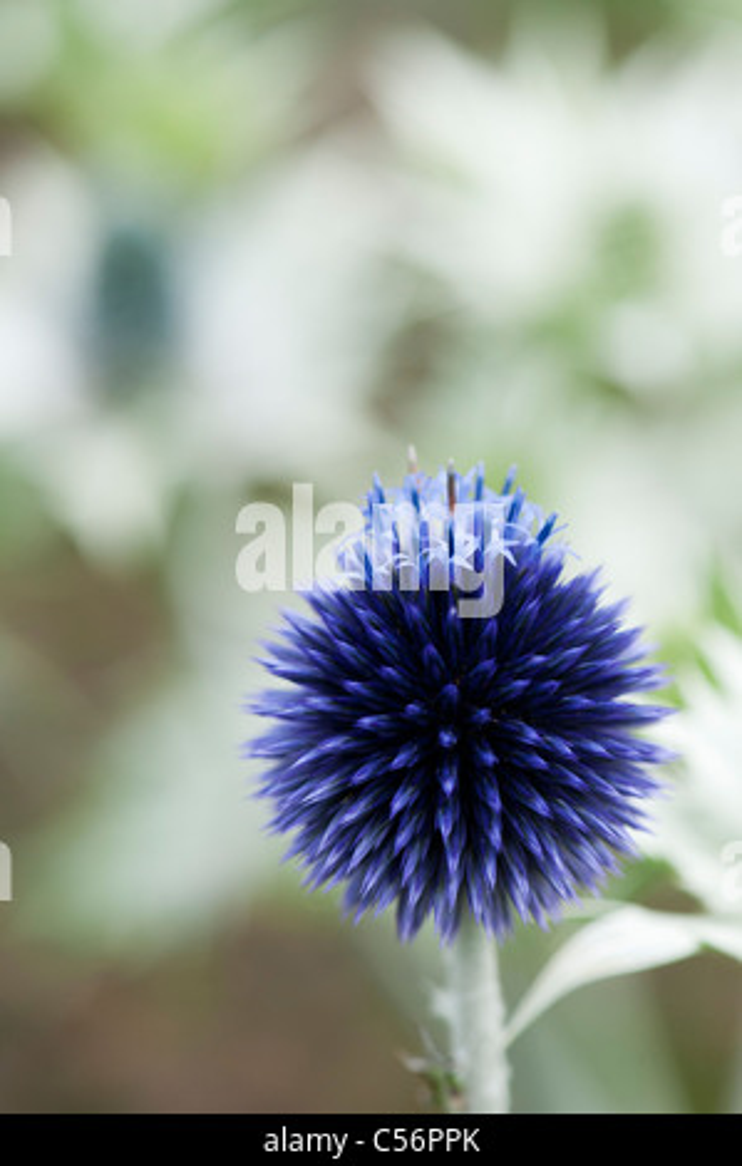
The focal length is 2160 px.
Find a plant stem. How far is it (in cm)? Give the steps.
Location: (477, 1020)
Opposite edges: (467, 914), (487, 1112)
Size in the image = √((487 - 467)² + (1112 - 914)²) = 199 px
Physical size ≈ 1.9 cm
Depth = focal length × physical size / size in the image = 2160 × 1.9 / 199 = 20.6 cm
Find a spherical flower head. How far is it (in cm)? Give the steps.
Location: (457, 713)
Opposite edges: (447, 475), (452, 936)
Size in the image = √((452 - 447)² + (936 - 475)²) = 461 px
Physical size ≈ 4.4 cm
Depth = focal length × physical size / size in the image = 2160 × 4.4 / 461 = 20.6 cm
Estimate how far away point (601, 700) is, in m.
0.210
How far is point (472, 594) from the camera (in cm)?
20.1
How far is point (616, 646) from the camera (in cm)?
21.1
